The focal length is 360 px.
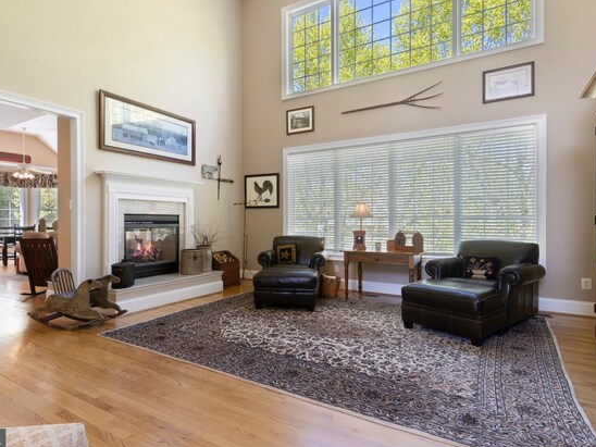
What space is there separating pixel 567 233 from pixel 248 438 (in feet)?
13.7

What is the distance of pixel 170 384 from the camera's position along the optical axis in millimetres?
2302

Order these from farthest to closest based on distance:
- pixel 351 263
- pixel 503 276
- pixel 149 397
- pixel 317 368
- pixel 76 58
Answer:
1. pixel 351 263
2. pixel 76 58
3. pixel 503 276
4. pixel 317 368
5. pixel 149 397

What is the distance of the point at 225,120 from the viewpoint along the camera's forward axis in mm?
6134

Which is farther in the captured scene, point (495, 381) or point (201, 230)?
point (201, 230)

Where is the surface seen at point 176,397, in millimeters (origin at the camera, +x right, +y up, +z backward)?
(-744, -1065, -2144)

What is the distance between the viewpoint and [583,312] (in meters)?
4.12

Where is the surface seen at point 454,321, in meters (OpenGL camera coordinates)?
(1.35, -0.85, -3.18)

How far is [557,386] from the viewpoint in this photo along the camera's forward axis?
235 cm

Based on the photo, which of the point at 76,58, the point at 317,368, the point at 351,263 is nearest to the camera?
the point at 317,368

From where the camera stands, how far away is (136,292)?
4133 mm

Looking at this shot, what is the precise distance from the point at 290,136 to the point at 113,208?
300 cm

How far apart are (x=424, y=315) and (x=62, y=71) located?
15.1ft

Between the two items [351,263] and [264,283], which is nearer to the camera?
[264,283]

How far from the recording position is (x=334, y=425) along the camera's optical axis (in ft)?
6.21

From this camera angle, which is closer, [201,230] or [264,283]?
[264,283]

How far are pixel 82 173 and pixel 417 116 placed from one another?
4.34 metres

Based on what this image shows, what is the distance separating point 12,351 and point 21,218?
8.73 metres

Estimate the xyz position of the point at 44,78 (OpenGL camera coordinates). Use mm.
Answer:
(-2713, 1544, -3642)

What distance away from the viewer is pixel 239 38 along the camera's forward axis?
21.2 feet

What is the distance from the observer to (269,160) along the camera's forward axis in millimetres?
6178

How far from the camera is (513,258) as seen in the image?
3.95 m

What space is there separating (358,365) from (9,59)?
428 centimetres
